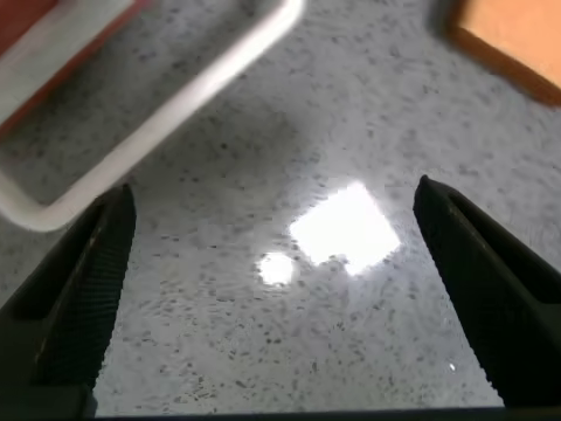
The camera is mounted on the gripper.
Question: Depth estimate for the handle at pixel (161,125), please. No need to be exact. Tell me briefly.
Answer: Maybe 14 centimetres.

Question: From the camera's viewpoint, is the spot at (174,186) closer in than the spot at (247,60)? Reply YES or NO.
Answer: NO

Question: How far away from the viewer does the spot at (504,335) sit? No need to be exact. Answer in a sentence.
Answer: It's about 9 centimetres away.

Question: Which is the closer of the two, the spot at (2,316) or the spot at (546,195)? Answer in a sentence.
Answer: The nearer one is the spot at (2,316).

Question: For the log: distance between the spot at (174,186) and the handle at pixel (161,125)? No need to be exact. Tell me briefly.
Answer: 5 centimetres

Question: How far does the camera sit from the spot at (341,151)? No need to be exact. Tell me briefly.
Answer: About 20 centimetres from the camera.

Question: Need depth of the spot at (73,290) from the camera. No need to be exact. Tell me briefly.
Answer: 8 centimetres, roughly.

